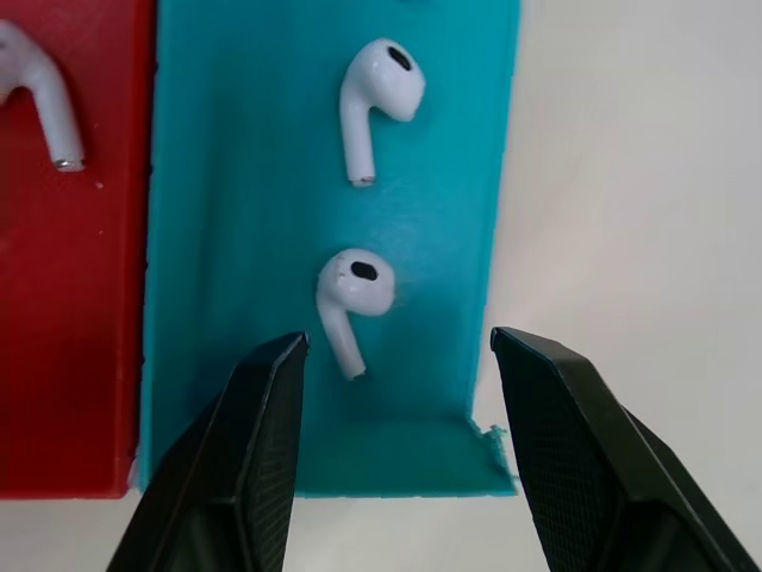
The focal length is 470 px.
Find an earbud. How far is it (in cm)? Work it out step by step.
Position in the image: (345, 293)
Opposite edges: (331, 347), (371, 253)
Size in pixels = √((371 − 331)² + (347 − 253)²) = 102 px
Actual size ≈ 2.7 cm
Distance = focal length × actual size ÷ size in pixels = 470 × 2.7 ÷ 102 = 12.4 cm
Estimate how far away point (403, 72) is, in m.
0.109
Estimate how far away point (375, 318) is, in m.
0.127
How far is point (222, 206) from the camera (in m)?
0.112
